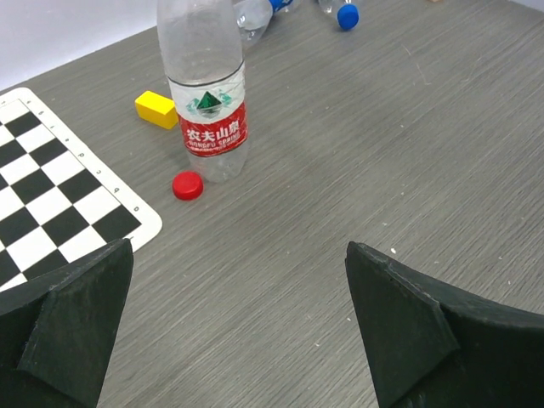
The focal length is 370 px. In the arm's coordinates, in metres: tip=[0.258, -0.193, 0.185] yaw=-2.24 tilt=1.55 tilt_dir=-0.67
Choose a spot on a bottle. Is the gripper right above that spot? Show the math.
Bottle: pixel (198, 31)
Spot straight below the gripper: (253, 368)
Error right in the image: about -0.029 m
Error up in the image: about 0.187 m
Image right, in the arm's axes = (cos(yaw), sin(yaw)) = (cos(-2.24), sin(-2.24)) = (-0.620, -0.784)
Image up, in the arm's axes = (-sin(yaw), cos(yaw)) = (0.784, -0.620)
Move = error right * image right + error up * image up = -0.029 * (-0.620, -0.784) + 0.187 * (0.784, -0.620) = (0.165, -0.093) m
Target = tip + move = (0.258, -0.193) + (0.165, -0.093) = (0.423, -0.286) m
Distance to move = sqrt(0.165^2 + (-0.093)^2) = 0.189 m
Lined up (within 0.02 m)? 0.189 >= 0.02, so no
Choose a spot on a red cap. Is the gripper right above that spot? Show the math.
Red cap: pixel (188, 186)
Spot straight below the gripper: (253, 368)
Error right in the image: about -0.063 m
Error up in the image: about 0.173 m
Image right, in the arm's axes = (cos(yaw), sin(yaw)) = (cos(-2.24), sin(-2.24)) = (-0.620, -0.784)
Image up, in the arm's axes = (-sin(yaw), cos(yaw)) = (0.784, -0.620)
Move = error right * image right + error up * image up = -0.063 * (-0.620, -0.784) + 0.173 * (0.784, -0.620) = (0.175, -0.058) m
Target = tip + move = (0.258, -0.193) + (0.175, -0.058) = (0.433, -0.251) m
Distance to move = sqrt(0.175^2 + (-0.058)^2) = 0.184 m
Lined up (within 0.02 m)? 0.184 >= 0.02, so no
